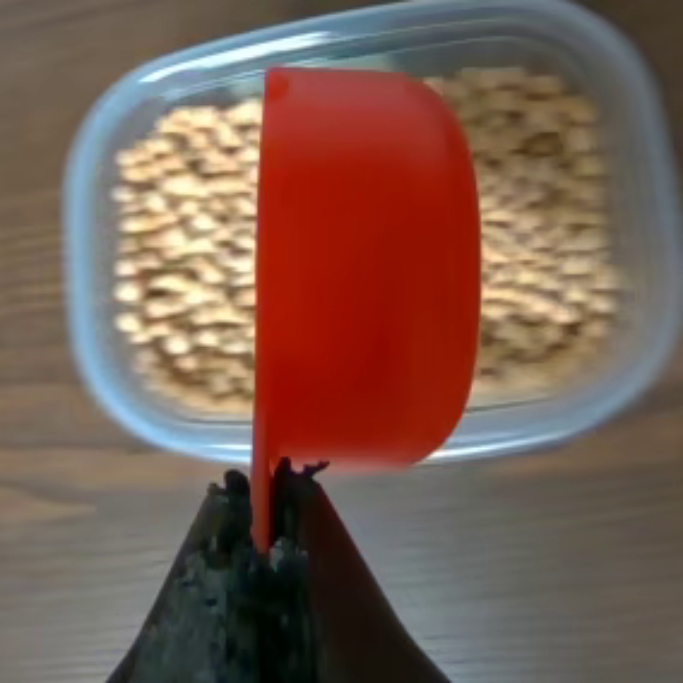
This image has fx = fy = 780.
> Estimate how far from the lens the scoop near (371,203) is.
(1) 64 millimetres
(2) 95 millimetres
2
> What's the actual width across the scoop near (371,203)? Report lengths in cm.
2.8 centimetres
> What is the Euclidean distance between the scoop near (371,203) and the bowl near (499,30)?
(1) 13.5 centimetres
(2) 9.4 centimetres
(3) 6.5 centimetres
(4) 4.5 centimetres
1
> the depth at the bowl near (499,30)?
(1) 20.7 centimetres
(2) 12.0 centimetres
1
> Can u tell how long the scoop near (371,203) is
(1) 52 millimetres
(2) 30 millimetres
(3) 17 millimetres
1
